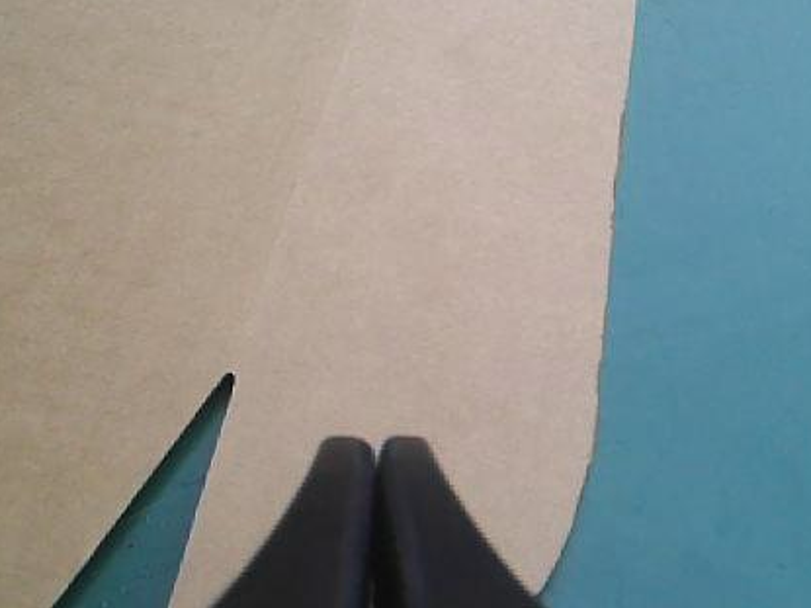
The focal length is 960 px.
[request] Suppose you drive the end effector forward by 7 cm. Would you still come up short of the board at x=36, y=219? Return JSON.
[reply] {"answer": true}
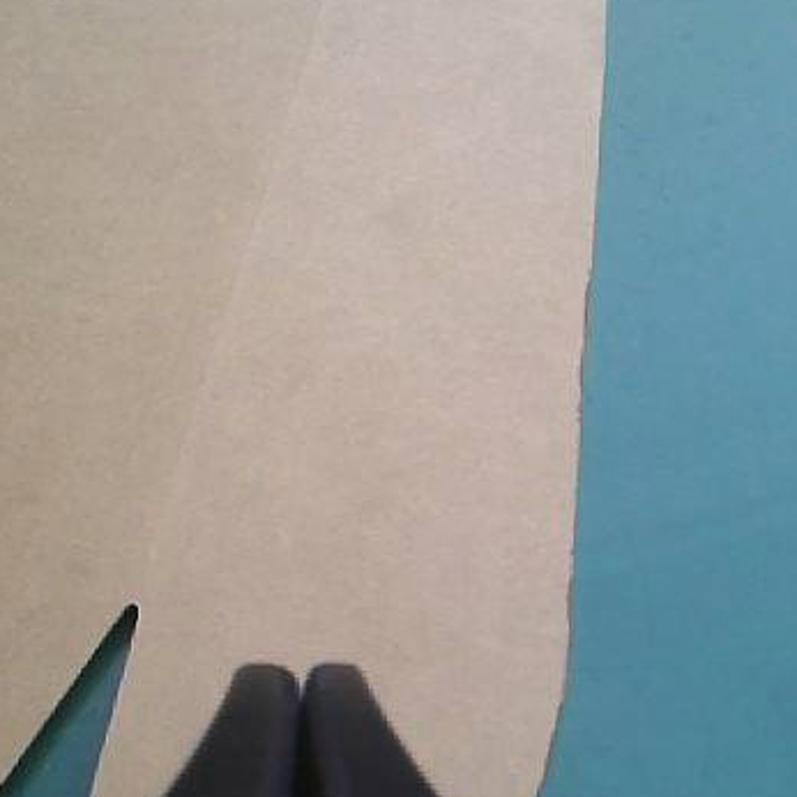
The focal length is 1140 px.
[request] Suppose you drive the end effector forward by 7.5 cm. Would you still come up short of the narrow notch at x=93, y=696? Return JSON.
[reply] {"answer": true}
